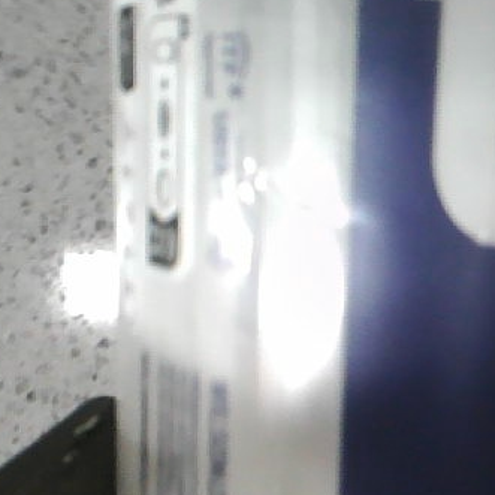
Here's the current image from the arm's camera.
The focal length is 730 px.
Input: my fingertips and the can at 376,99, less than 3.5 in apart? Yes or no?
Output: Yes
